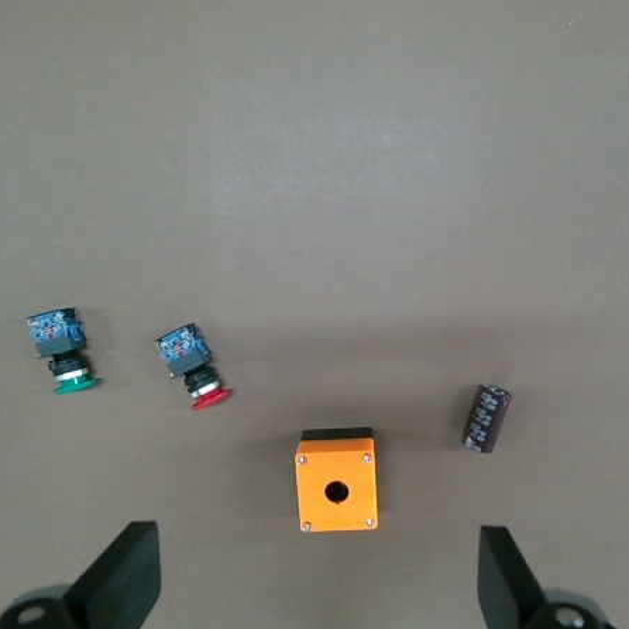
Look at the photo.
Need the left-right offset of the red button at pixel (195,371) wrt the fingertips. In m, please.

0.143 metres left.

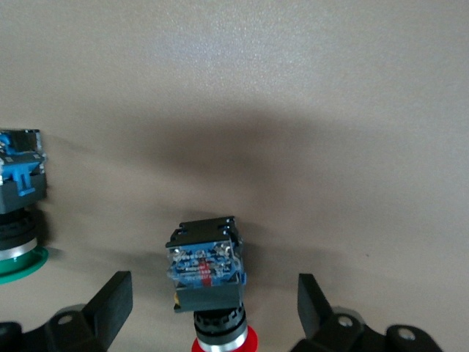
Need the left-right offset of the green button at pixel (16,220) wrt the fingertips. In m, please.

0.104 metres left.

